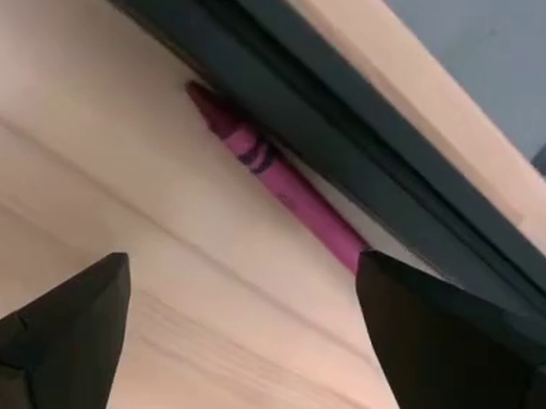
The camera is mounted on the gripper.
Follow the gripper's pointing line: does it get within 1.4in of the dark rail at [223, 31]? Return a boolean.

False

